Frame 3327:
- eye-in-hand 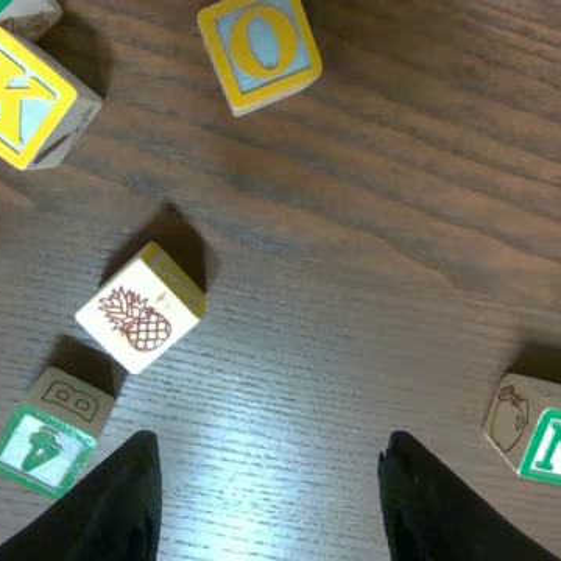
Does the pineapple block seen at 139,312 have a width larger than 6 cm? No
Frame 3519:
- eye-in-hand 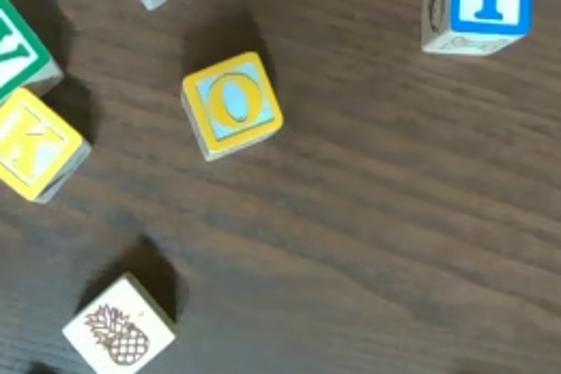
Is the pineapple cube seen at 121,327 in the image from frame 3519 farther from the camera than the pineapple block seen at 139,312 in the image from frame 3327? Yes
